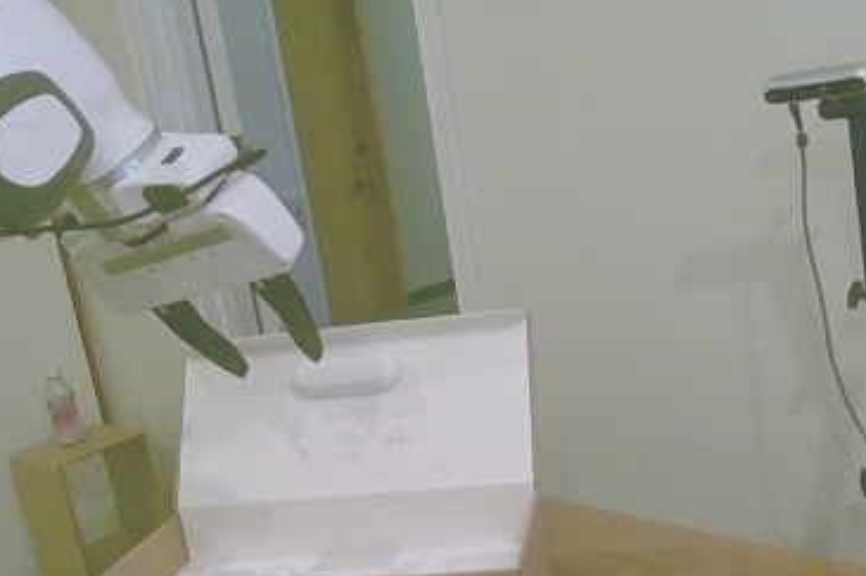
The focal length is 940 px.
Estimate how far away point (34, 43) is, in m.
0.610
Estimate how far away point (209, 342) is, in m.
0.804
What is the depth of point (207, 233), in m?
0.704
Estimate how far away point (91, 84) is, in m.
0.640
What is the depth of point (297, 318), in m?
0.767
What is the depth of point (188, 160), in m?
0.665
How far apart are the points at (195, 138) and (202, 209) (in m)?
0.058
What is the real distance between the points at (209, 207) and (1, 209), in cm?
13.7
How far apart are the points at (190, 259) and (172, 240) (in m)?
0.020
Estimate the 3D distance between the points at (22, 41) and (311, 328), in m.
0.294
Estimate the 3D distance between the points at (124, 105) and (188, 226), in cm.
9.5
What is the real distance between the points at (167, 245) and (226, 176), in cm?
8.3
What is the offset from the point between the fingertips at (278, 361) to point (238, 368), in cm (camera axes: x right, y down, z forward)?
-3.9, 0.6, 1.2
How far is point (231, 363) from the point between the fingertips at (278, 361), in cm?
4.4
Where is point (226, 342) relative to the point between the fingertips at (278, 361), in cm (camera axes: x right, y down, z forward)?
-4.7, -1.7, 0.5
